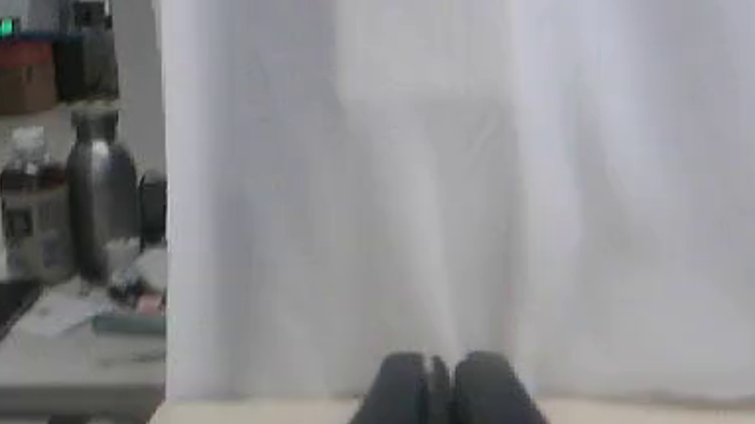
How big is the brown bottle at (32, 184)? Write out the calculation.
Actual size ≈ 16.6 cm
Edge pixels: (28, 129), (41, 280)
Apparent size = √((41 - 28)² + (280 - 129)²) = 152 px
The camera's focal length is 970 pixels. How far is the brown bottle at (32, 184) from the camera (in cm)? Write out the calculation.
Distance = focal length · actual size / apparent size = 970 · 16.6 / 152 = 105.9 cm
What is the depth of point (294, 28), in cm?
65.1
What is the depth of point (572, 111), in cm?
66.6
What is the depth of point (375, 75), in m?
0.657
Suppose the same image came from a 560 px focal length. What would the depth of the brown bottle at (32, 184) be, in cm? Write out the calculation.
Distance = focal length · actual size / apparent size = 560 · 16.6 / 152 = 61.2 cm
